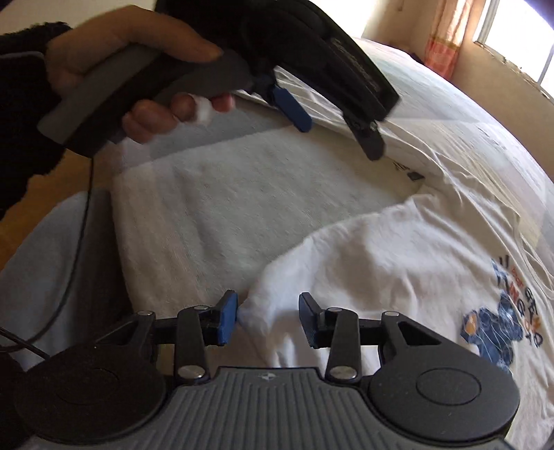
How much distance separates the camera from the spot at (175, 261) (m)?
0.201 m
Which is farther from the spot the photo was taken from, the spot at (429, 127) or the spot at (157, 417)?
The spot at (429, 127)
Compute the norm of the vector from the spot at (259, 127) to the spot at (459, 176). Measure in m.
0.331 m
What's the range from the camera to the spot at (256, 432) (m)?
0.040 m
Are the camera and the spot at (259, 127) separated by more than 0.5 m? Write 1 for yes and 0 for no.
0
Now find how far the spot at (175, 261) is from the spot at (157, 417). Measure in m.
0.170 m
